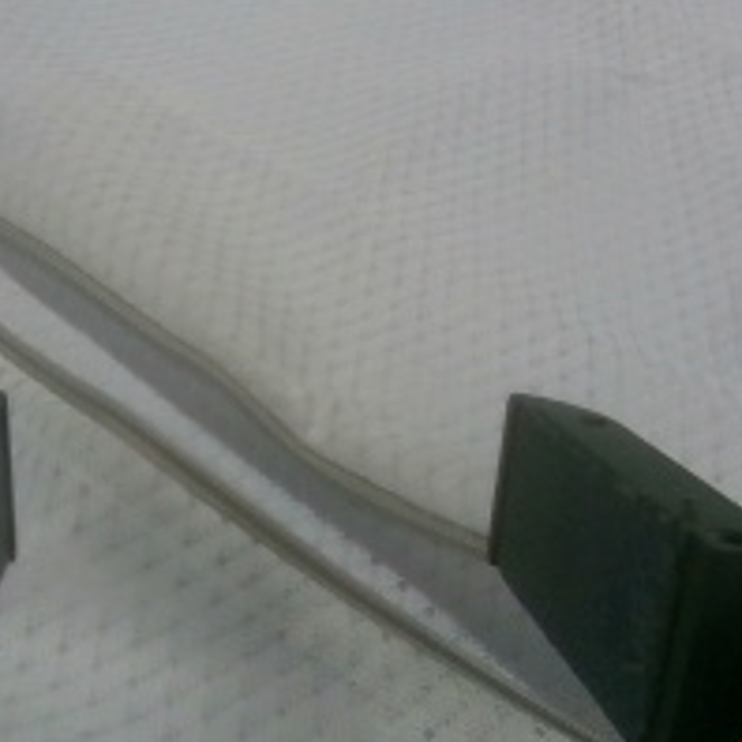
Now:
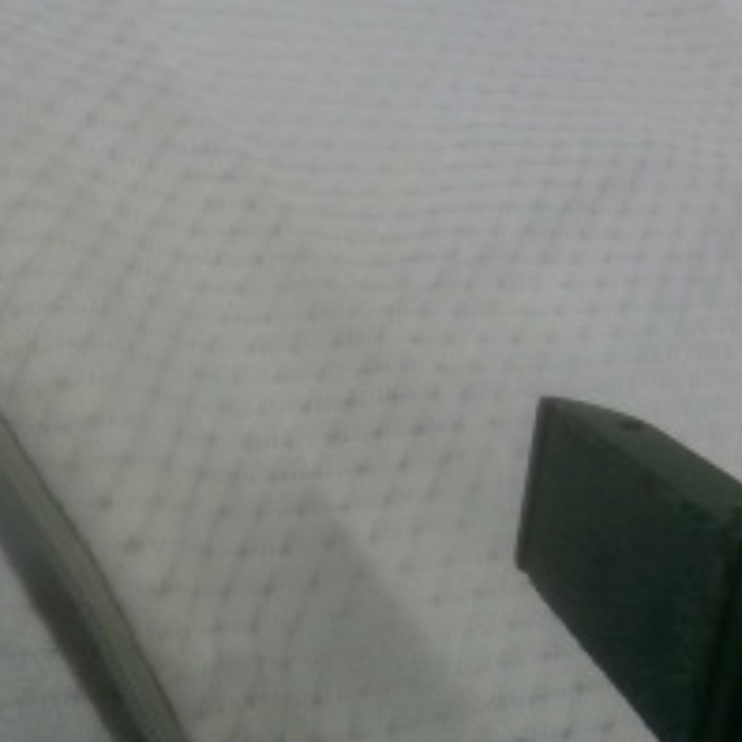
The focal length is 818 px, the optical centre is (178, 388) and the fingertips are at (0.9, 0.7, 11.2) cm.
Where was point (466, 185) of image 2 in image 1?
[385, 120]
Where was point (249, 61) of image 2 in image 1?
[215, 92]
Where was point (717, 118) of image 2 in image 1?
[555, 35]
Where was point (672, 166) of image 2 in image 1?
[529, 70]
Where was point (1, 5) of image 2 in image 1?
[52, 93]
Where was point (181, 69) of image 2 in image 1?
[172, 104]
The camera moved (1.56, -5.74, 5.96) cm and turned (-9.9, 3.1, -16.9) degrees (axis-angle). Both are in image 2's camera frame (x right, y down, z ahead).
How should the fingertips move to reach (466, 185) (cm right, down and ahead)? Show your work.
In image 1: (385, 120)
Lens distortion: small
Corrected for the turn = (385, 120) rotated by (9.9, -3.1, 16.9) degrees = (445, 32)
Parallax in y = 32 - 185 = -153 px
Pixels from centre = 32 - 388 = -356 px
Depth = (focal length * move down - pixels from centre * move ahead) / parallax = (818 * (-5.74) - (-356) * 5.96) / (-153) = (-4695.32 - (-2121.76)) / (-153) = -2573.56 / (-153) = 16.8 cm
Right of the camera = (x - centre x) * depth / focal length = (466 - 178) * 16.8 / 818 = 5.9 cm
Down from the camera = (y - centre y) * depth / focal length = (185 - 388) * 16.8 / 818 = -4.2 cm
Offset = (right, down, depth) - fingertips = (5.9, -4.2, 16.8) - (0.9, 0.7, 11.2) = (5.0, -4.9, 5.6) cm
Between the fingers? no
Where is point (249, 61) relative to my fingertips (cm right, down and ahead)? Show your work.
In image 1: (215, 92)
Lens distortion: small
Corrected for the turn = (215, 92) rotated by (9.9, -3.1, 16.9) degrees = (285, -57)
Parallax in y = -57 - 61 = -118 px
Pixels from centre = -57 - 388 = -445 px
Depth = (focal length * move down - pixels from centre * move ahead) / parallax = (818 * (-5.74) - (-445) * 5.96) / (-118) = (-4695.32 - (-2652.2)) / (-118) = -2043.12 / (-118) = 17.3 cm
Right of the camera = (x - centre x) * depth / focal length = (249 - 178) * 17.3 / 818 = 1.5 cm
Down from the camera = (y - centre y) * depth / focal length = (61 - 388) * 17.3 / 818 = -6.9 cm
Offset = (right, down, depth) - fingertips = (1.5, -6.9, 17.3) - (0.9, 0.7, 11.2) = (0.6, -7.6, 6.1) cm
Between the fingers? no
